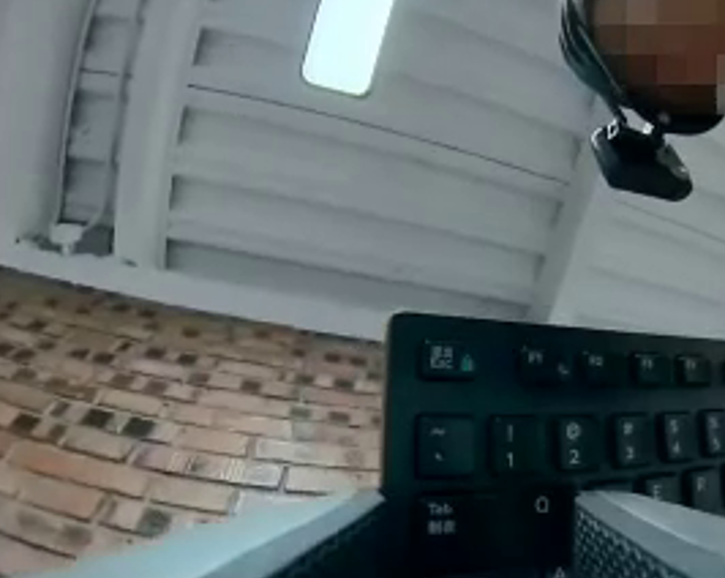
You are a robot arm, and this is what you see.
Query: I'd like the distance from the camera to the spot at (546,88). Report lengths in mm. A rough figure will do. Reply in plain English.
Result: Measured from the camera, the spot at (546,88) is 1351mm away.
Query: Quick check: how far is the spot at (497,407) from the spot at (219,113)? Report lengths in mm. A rough figure will do. Reply in plain English.
Result: Measured in 3D, the distance from the spot at (497,407) to the spot at (219,113) is 1561mm.
Query: Tell me the distance between the camera and the spot at (306,372). Report lengths in mm. A rough figure will do. Reply in plain English.
Result: The photo places the spot at (306,372) at a depth of 954mm.
Query: How far away does the spot at (538,121) sit from the point where this was shot? Report lengths in mm. A rough figure will do. Reply in plain English.
Result: The range from the camera to the spot at (538,121) is 1394mm.
Query: The spot at (538,121) from the spot at (306,372), distance? Report lengths in mm. A rough figure will do. Reply in plain English.
Result: The spot at (538,121) and the spot at (306,372) are 1213mm apart.
